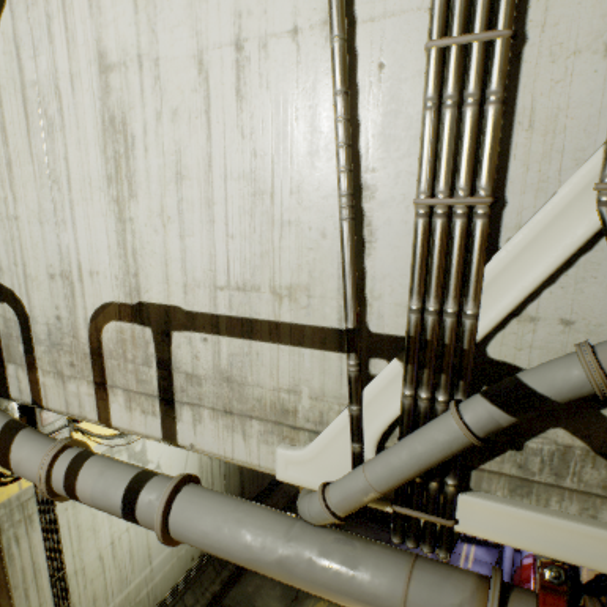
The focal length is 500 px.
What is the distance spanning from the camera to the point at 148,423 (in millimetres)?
4717

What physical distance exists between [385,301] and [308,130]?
1.28m

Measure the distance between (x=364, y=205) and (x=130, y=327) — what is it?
8.00 ft

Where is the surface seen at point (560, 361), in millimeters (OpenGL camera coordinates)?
(1382, -334, -2937)

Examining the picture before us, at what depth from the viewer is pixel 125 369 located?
15.4 feet

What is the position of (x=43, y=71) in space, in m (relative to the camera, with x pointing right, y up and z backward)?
(-2.29, 2.02, -4.32)

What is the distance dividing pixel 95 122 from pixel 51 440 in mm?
3183

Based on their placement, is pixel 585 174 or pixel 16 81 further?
pixel 16 81

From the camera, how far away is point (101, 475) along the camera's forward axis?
4442 millimetres

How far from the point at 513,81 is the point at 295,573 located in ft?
11.4

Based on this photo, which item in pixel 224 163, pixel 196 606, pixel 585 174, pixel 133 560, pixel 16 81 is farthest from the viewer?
pixel 196 606

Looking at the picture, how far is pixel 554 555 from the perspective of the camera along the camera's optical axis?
338 cm

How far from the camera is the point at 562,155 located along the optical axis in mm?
3026

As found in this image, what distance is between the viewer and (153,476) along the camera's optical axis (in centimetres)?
437

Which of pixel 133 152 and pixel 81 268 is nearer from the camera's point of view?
pixel 133 152

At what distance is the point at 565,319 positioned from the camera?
10.4ft

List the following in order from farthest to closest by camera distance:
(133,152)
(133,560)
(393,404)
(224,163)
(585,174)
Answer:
(133,560)
(133,152)
(224,163)
(393,404)
(585,174)

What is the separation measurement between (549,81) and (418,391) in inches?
75.7

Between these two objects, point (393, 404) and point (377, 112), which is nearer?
point (377, 112)

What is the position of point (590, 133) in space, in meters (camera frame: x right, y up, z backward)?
(1.49, 0.88, -2.96)

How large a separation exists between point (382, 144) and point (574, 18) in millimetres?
1099

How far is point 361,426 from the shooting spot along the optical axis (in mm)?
3699

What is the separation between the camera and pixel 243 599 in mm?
11622
